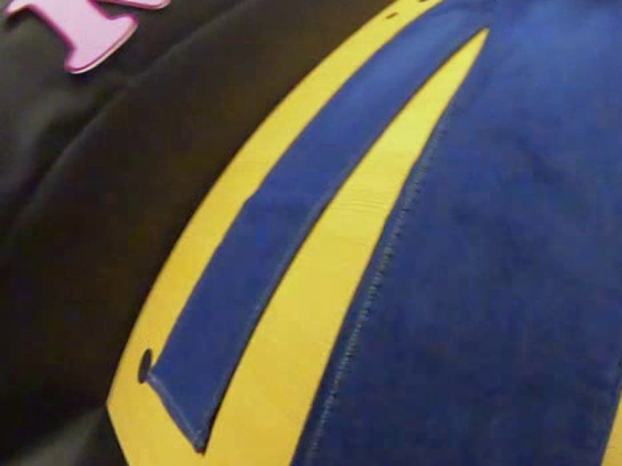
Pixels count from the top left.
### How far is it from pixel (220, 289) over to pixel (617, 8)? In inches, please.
Approx. 15.3 in.

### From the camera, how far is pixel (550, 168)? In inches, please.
Approx. 7.2 in.

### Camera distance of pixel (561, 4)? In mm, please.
Approx. 275 mm.

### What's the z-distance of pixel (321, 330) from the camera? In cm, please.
Approx. 22.0 cm.

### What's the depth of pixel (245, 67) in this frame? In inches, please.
Approx. 16.9 in.

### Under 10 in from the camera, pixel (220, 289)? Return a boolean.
False

